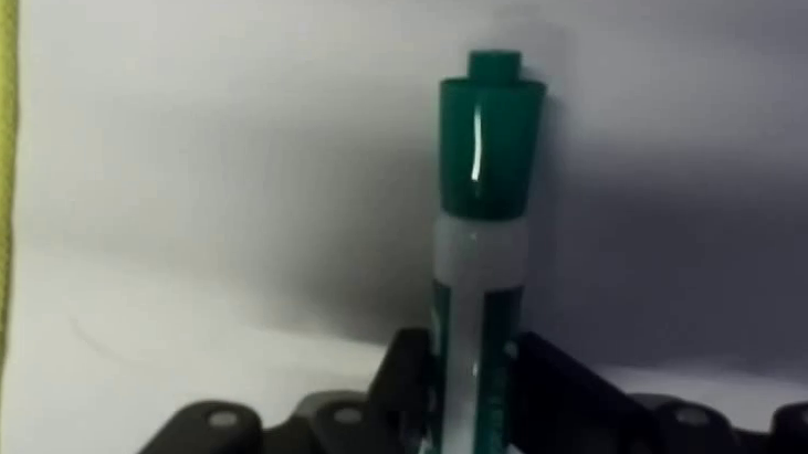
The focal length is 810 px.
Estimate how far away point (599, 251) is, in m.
0.163
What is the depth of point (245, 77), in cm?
15.7
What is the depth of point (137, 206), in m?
0.168
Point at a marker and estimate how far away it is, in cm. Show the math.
Pixel: (490, 102)
Endpoints: (433, 291), (520, 300)
Apparent span = sqrt((520 - 433)**2 + (300 - 291)**2) = 87 px
Actual span ~ 1.6 cm
Depth = focal length * actual span / apparent span = 810 * 1.6 / 87 = 14.9 cm
